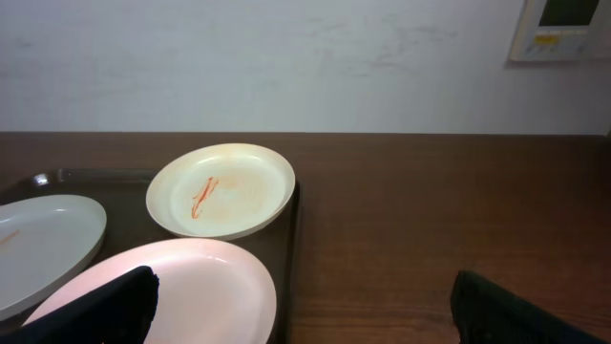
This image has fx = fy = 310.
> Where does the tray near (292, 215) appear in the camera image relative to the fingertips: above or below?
In the camera image, the tray near (292, 215) is above the fingertips.
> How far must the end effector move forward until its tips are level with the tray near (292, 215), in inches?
Roughly 10.2 inches.
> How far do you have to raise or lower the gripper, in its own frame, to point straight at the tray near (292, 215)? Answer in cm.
For the arm to point straight at the tray near (292, 215), its up/down shift in the gripper frame is 14.1 centimetres down.
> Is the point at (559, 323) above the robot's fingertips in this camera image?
No.
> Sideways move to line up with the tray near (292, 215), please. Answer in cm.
1.5 centimetres left to line up with the tray near (292, 215).
